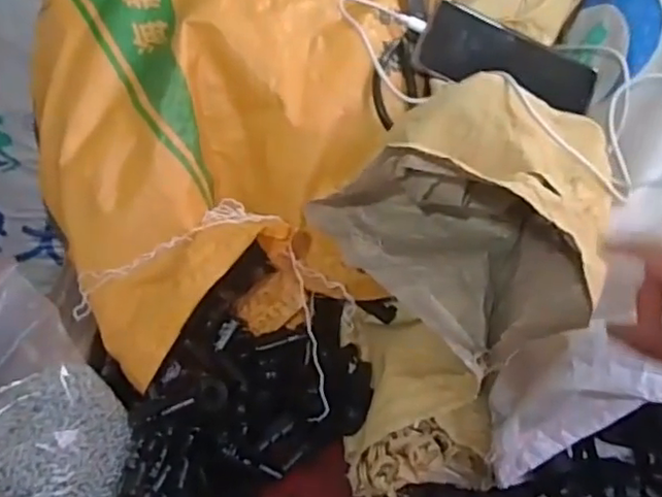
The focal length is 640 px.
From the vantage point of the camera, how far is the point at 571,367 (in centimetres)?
46.2

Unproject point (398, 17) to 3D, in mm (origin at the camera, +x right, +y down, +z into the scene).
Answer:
(60, -206, 595)

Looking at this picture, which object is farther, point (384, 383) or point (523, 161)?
point (384, 383)

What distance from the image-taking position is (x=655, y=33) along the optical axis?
1.893 feet

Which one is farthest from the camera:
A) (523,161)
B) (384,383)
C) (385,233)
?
(385,233)

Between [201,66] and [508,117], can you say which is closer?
[508,117]

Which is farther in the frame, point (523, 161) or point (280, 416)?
point (280, 416)

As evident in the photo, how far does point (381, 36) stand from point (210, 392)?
0.350 metres

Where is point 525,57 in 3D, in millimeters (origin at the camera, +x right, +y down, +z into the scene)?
(175, -170, 595)

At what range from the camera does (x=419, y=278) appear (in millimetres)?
529

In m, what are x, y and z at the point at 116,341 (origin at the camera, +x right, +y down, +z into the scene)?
(-0.193, 0.085, 0.568)

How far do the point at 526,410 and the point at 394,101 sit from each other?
0.925 ft

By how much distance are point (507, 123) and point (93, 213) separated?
34.2 cm

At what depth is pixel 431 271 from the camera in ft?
1.772

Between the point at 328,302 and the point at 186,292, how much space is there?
0.164 meters

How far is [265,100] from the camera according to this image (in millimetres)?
559

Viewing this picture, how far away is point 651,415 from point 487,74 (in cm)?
31.1

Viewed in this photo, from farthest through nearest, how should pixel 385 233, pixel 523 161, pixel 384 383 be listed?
pixel 385 233 → pixel 384 383 → pixel 523 161

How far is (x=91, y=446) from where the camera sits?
47.9 cm

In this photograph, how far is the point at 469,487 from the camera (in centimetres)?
50.8

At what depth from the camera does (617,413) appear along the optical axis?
1.575ft

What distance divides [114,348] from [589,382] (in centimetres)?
39.4

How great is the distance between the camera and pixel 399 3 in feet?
2.000
